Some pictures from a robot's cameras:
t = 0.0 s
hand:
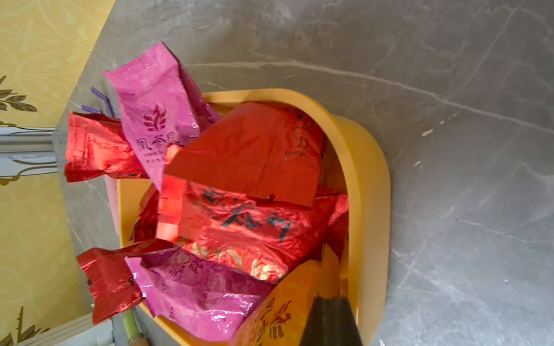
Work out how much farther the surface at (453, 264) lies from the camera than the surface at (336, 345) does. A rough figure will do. 69 millimetres
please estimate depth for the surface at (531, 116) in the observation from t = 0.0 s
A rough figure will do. 109 millimetres
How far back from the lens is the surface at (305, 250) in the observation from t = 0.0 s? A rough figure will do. 135 millimetres
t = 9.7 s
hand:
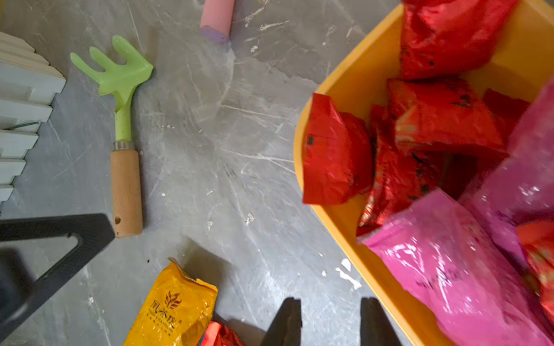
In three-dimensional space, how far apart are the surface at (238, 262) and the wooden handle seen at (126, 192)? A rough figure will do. 129 millimetres
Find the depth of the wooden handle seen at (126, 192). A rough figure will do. 300 millimetres
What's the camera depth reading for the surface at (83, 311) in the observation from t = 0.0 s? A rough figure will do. 671 millimetres
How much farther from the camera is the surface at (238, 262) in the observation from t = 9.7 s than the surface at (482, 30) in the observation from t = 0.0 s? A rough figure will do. 153 millimetres
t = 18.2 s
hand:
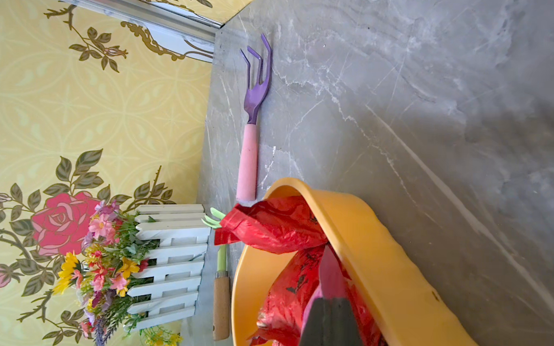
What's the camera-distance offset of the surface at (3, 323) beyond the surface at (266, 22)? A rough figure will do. 225 millimetres
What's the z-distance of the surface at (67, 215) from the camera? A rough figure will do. 649 millimetres
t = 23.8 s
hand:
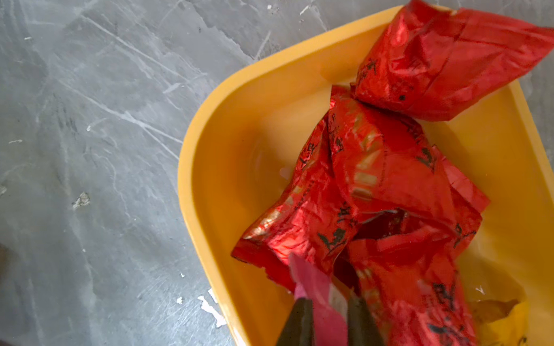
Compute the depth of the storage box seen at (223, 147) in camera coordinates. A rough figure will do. 142 millimetres
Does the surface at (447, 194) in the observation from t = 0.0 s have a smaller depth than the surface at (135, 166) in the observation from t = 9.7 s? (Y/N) Y
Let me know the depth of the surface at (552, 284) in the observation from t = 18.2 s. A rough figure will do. 106 millimetres
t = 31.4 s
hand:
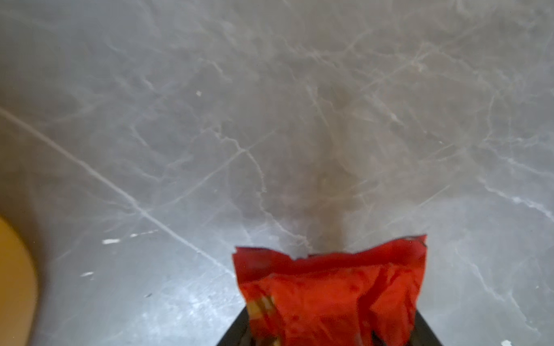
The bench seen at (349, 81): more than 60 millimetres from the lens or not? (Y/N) Y
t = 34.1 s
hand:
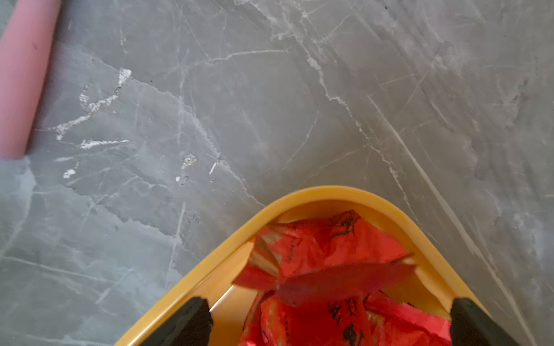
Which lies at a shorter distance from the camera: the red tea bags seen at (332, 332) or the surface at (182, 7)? the red tea bags seen at (332, 332)
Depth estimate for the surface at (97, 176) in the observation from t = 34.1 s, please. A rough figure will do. 202 millimetres
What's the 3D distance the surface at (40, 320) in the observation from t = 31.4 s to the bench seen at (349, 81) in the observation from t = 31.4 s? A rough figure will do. 167 millimetres
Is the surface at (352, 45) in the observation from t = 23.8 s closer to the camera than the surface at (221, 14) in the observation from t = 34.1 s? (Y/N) Y
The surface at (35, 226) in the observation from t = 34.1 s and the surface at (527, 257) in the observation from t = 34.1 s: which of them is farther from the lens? the surface at (35, 226) in the observation from t = 34.1 s
